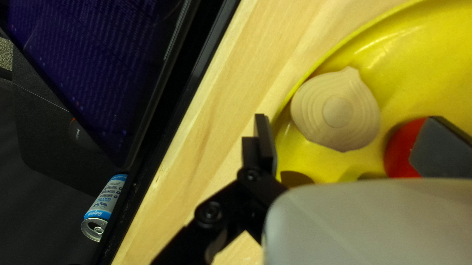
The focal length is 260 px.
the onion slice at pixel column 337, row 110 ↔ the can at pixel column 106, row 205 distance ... 0.418 m.
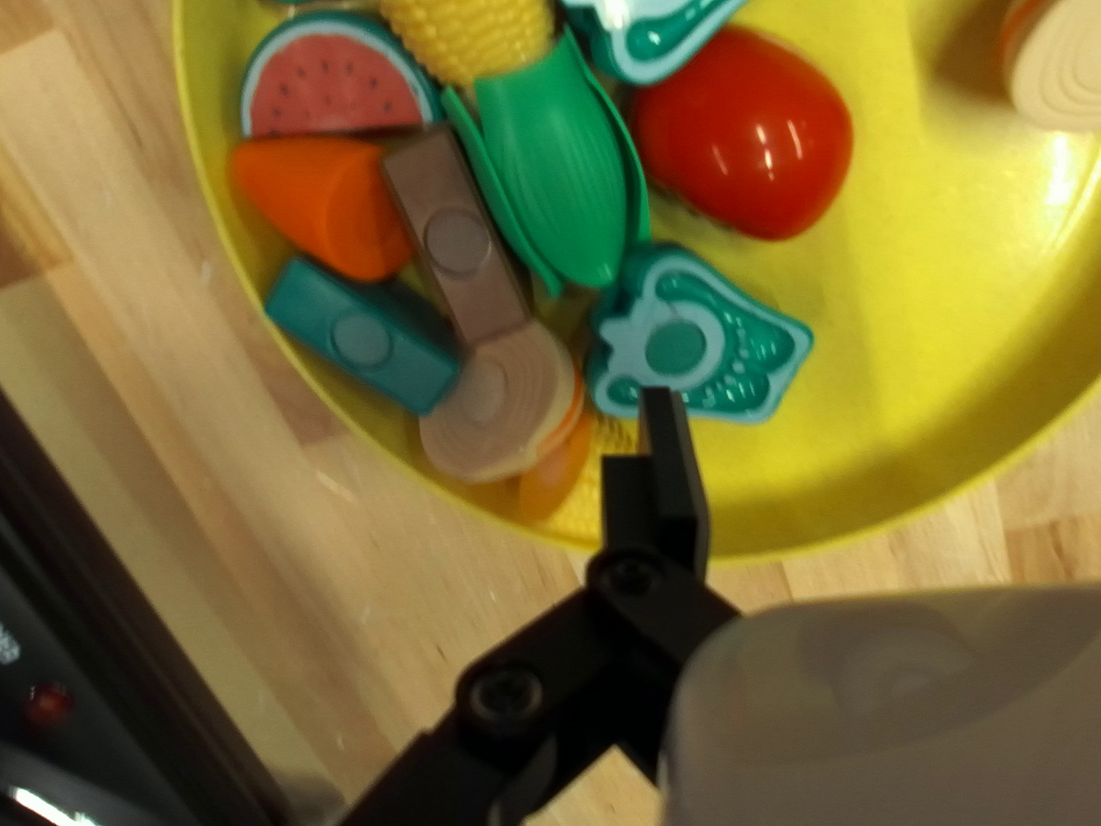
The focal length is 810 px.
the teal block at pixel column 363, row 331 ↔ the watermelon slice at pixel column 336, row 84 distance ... 0.061 m.
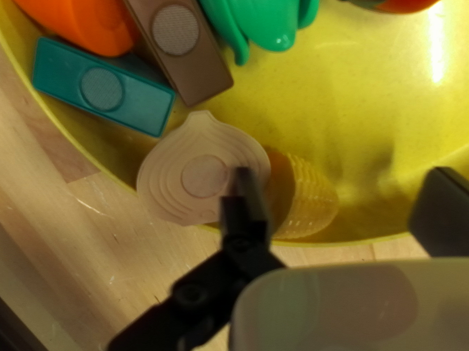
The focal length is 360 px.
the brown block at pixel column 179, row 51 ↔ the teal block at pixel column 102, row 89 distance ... 0.031 m.
